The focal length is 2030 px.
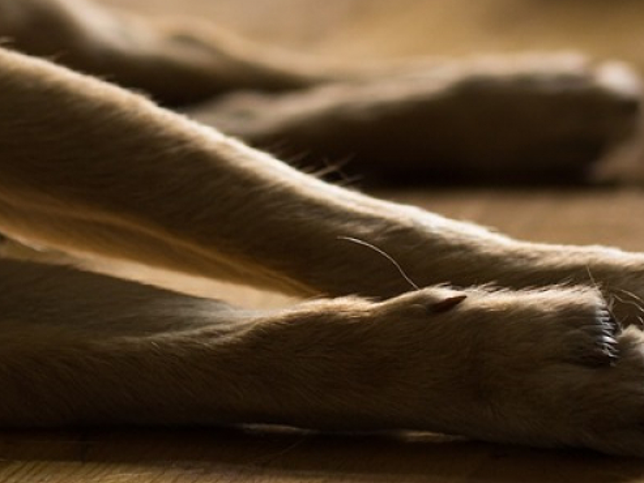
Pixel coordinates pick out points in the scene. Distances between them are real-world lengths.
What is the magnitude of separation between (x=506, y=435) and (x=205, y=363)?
224 mm

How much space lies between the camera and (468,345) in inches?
55.0

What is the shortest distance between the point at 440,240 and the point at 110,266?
0.57 meters

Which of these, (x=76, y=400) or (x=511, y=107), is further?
(x=511, y=107)

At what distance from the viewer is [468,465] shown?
54.9 inches

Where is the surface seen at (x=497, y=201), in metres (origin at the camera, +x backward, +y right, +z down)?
(-2.21, 0.19, -0.04)

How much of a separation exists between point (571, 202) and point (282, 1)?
1443 mm

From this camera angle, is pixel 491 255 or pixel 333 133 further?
pixel 333 133

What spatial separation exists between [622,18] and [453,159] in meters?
1.13

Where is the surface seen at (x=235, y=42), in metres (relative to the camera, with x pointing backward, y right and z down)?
(-2.36, -0.10, -0.23)

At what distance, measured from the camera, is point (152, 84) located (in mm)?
2263

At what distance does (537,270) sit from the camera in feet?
4.95

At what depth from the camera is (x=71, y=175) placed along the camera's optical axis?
1561mm

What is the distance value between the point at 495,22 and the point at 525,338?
1977 millimetres

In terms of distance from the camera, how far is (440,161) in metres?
2.30

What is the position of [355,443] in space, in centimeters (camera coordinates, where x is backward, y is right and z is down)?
(-146, 2, 14)

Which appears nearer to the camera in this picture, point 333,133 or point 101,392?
point 101,392

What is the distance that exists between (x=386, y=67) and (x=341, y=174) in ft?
0.68

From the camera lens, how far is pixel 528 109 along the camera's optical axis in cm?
227

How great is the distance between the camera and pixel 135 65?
225 cm

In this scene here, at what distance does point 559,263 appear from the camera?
1515 millimetres
